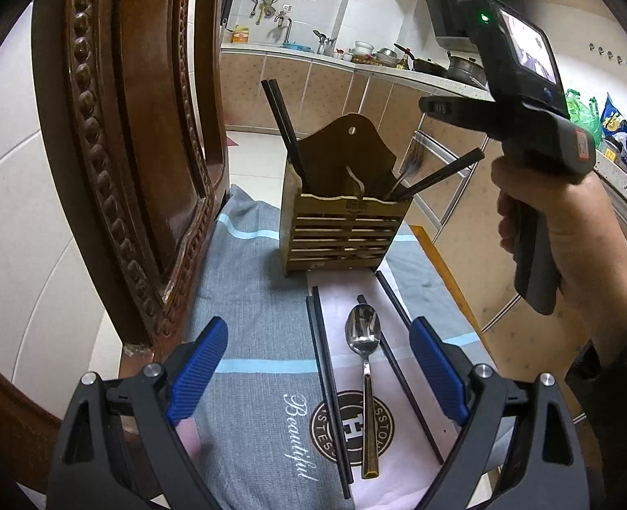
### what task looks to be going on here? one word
tidying

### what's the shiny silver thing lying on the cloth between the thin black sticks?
a metal spoon

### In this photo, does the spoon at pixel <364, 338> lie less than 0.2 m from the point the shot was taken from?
no

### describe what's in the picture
A gripper with blue pads faces a spoon and black chopsticks on a grey and white cloth in a kitchen, with a slatted wooden holder behind them and a hand holding a black handheld device at right.

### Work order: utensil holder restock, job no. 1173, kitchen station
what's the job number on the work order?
1173

